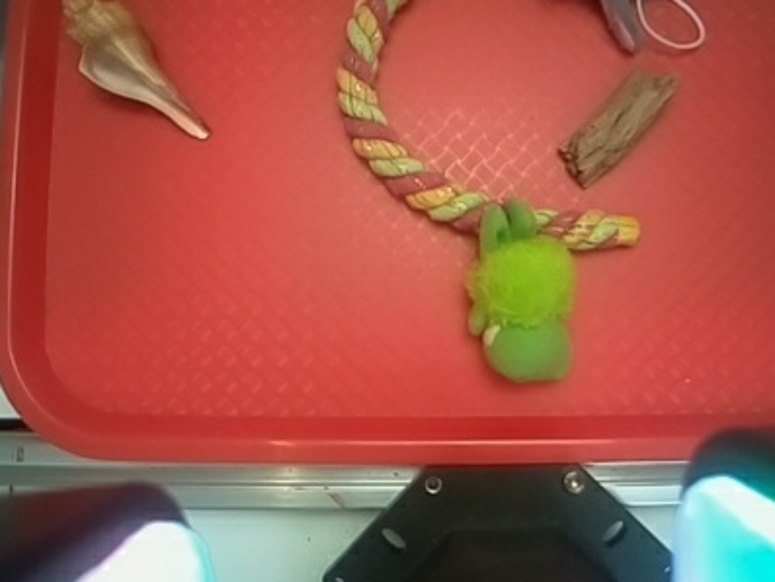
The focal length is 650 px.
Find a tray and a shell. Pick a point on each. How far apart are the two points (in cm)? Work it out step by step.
Tray: at (252, 389), depth ≈ 27.9 cm
Shell: at (122, 59), depth ≈ 26.5 cm
Offset in the image plane ≈ 15.0 cm
Depth offset = 27.9 - 26.5 = 1.4 cm
Total distance = sqrt(offset in the image plane^2 + depth offset^2) = sqrt(15.0^2 + 1.4^2) = 15.1 cm
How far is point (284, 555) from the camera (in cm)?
28.0
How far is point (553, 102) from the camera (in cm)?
28.9
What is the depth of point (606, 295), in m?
0.285
